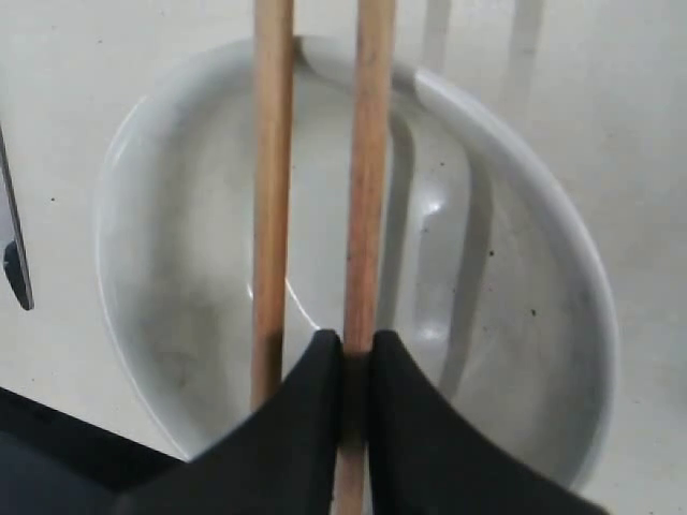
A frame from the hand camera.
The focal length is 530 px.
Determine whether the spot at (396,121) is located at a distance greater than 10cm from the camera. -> Yes.
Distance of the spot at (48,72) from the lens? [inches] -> 8.0in.
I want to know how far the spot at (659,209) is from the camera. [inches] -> 5.2in.
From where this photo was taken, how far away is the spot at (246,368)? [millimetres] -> 167mm.
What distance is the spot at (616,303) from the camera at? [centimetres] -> 14.2cm.
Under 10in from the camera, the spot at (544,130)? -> Yes.
